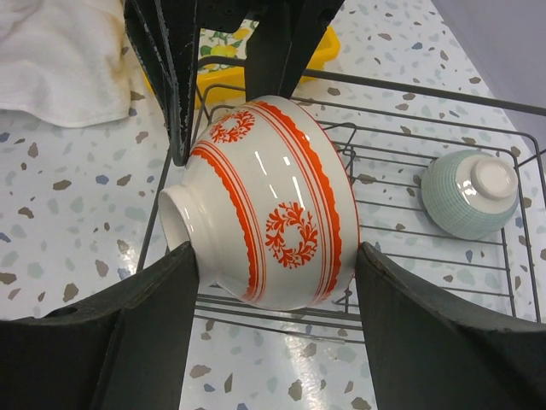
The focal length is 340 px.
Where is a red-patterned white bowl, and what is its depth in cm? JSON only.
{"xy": [262, 204], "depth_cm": 13.0}
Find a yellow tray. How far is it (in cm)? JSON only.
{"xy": [230, 44], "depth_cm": 46.0}
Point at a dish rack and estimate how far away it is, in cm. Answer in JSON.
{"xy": [490, 271], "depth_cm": 40.7}
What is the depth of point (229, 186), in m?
0.13
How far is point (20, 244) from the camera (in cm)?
36.6
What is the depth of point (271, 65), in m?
0.16
